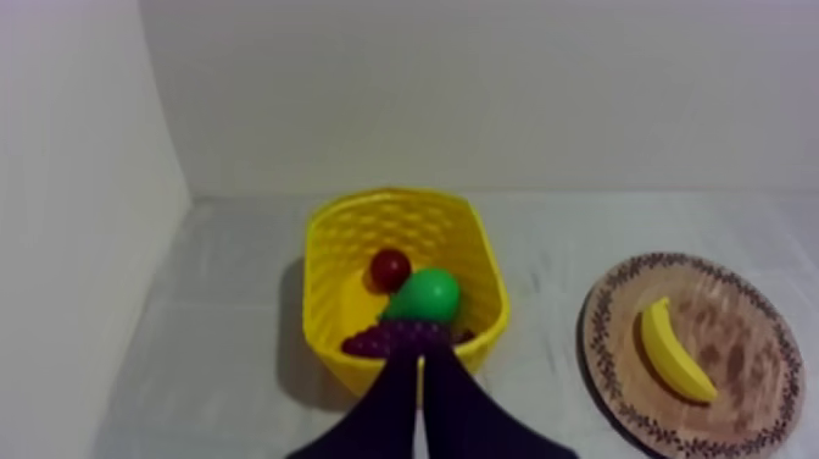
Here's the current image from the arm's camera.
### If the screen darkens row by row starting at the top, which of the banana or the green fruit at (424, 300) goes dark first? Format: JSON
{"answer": "the green fruit"}

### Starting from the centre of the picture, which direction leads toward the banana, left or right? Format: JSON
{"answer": "right"}

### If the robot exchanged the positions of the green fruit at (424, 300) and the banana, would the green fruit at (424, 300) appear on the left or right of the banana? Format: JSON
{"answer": "right"}

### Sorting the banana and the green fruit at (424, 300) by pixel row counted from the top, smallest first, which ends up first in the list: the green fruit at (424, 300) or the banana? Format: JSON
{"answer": "the green fruit"}

